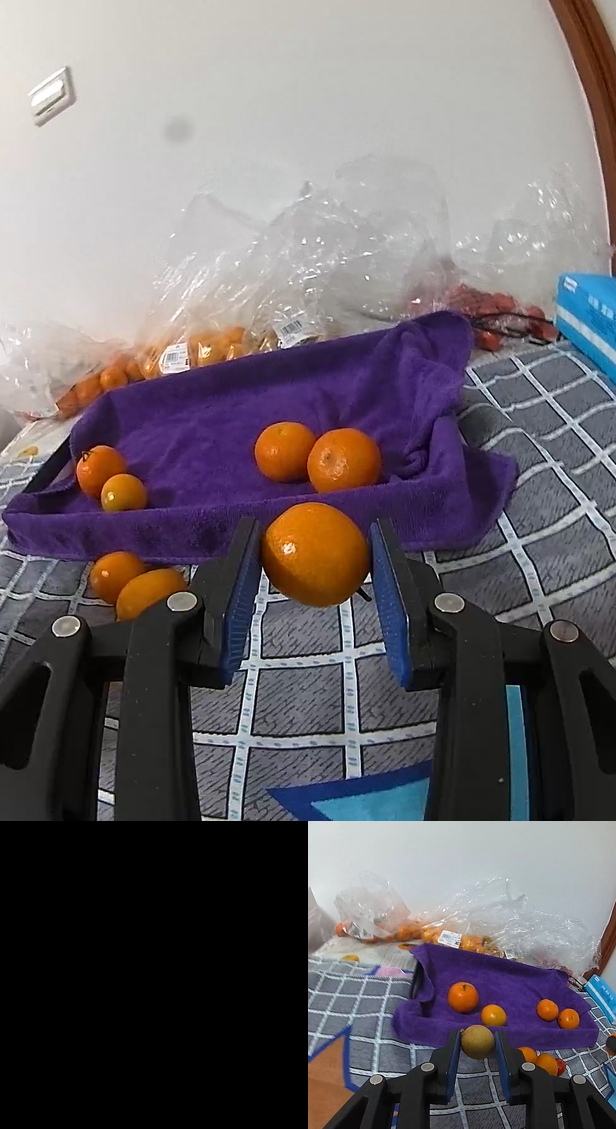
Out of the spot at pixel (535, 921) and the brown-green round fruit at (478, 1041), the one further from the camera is the spot at pixel (535, 921).
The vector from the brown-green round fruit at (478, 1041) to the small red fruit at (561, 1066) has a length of 15 cm.
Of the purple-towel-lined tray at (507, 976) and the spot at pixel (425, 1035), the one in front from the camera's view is the spot at pixel (425, 1035).
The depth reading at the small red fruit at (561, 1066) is 17 cm.
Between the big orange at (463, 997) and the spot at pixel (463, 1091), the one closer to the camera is the spot at pixel (463, 1091).
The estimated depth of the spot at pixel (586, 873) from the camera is 42 cm.
